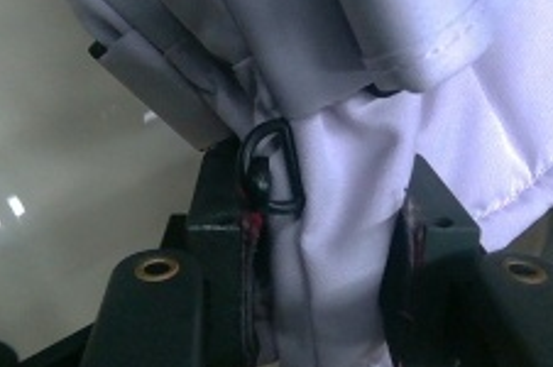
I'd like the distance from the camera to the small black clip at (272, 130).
Estimated at 0.084 metres.
